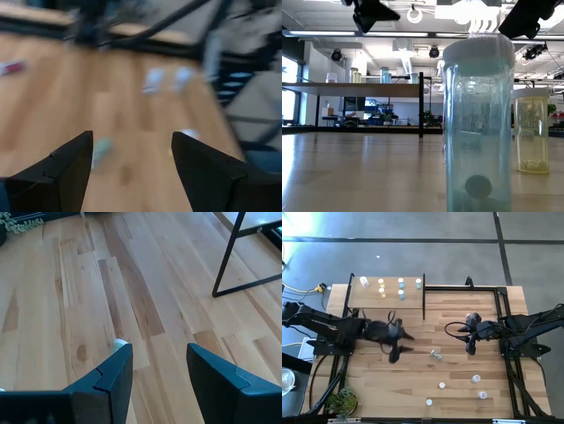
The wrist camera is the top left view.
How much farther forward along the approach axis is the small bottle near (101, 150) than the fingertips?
21.4 cm more.
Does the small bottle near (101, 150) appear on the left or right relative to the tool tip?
Left, judging by the image.
